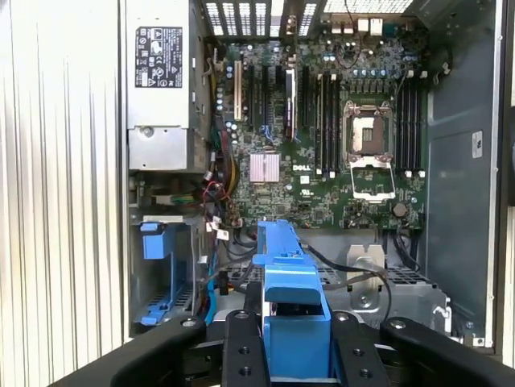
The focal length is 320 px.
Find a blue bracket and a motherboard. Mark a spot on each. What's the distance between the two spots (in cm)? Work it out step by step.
Blue bracket: pixel (298, 339), depth ≈ 10.4 cm
Motherboard: pixel (324, 114), depth ≈ 48.8 cm
Offset across the image ≈ 19.5 cm
Depth offset = 48.8 - 10.4 = 38.4 cm
Distance = √(offset across the image² + depth offset²) = √(19.5² + 38.4²) = 43.1 cm
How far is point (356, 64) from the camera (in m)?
0.49
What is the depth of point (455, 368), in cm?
8.7
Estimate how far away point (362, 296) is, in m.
0.41
